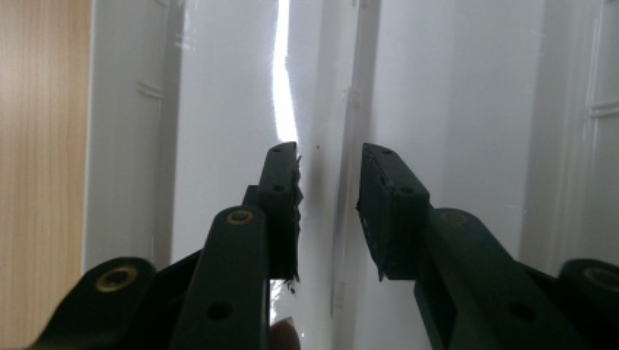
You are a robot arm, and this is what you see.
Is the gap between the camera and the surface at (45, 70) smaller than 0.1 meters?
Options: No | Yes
No
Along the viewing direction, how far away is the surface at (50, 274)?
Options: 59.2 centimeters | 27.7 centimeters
27.7 centimeters
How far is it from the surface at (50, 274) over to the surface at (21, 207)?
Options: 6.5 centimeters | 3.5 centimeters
6.5 centimeters
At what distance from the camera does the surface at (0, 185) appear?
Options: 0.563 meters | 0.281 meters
0.281 meters
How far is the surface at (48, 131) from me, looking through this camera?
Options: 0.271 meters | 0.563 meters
0.271 meters
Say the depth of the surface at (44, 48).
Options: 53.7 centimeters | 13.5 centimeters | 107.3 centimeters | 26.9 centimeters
26.9 centimeters
